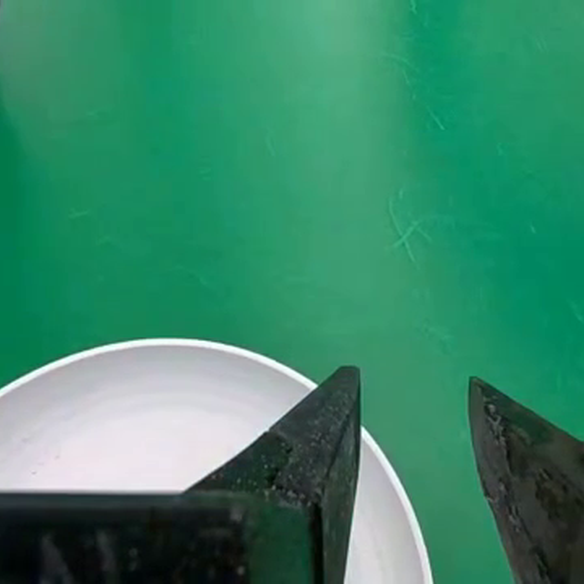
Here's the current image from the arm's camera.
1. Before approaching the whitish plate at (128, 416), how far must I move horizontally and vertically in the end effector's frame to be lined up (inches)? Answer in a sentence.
To line the gripper up with the whitish plate at (128, 416) in its own frame, it should move 4 inches left and 3 inches down.
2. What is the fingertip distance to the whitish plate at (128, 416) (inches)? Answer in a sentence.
Distance from the claw tips to the whitish plate at (128, 416) is estimated at 6 inches.
